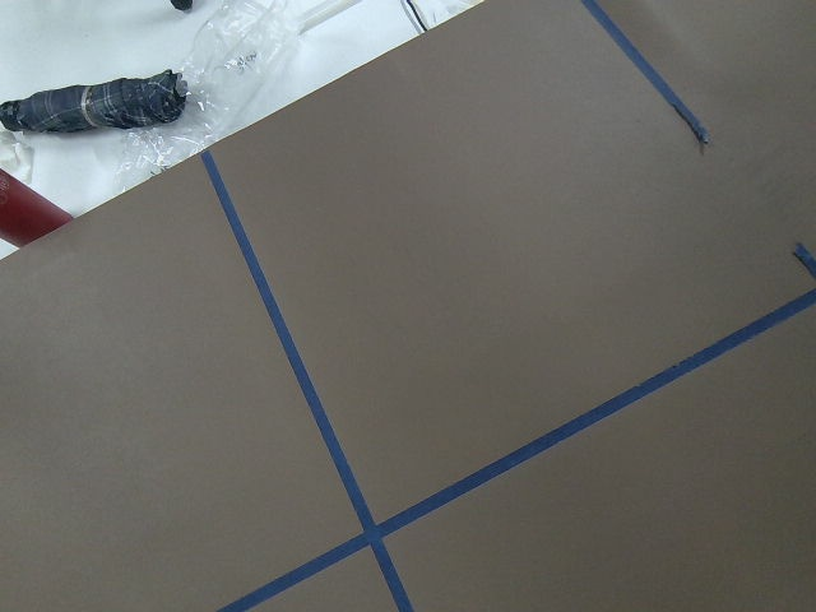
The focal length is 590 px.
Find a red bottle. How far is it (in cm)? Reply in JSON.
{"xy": [19, 209], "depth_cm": 61.7}
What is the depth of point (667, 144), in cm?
51.7
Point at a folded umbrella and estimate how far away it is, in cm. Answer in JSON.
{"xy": [91, 98], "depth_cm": 71.3}
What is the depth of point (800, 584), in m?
0.403
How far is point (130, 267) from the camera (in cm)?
56.5
